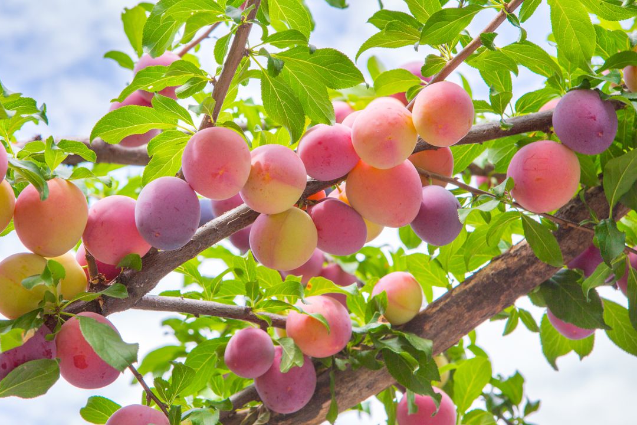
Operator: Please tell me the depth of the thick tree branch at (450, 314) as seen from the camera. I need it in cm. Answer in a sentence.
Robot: Relative to the camera, the thick tree branch at (450, 314) sits at a depth of 53.6 cm.
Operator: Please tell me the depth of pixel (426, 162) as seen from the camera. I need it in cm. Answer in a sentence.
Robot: Relative to the camera, pixel (426, 162) sits at a depth of 49.6 cm.
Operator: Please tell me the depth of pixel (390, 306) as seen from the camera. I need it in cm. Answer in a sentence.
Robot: Relative to the camera, pixel (390, 306) sits at a depth of 53.5 cm.
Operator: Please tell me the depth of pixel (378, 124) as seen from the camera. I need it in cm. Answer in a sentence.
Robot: Relative to the camera, pixel (378, 124) sits at a depth of 42.4 cm.
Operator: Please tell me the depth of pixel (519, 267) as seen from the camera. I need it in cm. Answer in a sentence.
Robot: Relative to the camera, pixel (519, 267) sits at a depth of 52.8 cm.
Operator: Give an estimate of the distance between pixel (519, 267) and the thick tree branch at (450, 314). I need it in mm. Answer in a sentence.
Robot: The distance from pixel (519, 267) to the thick tree branch at (450, 314) is 56 mm.
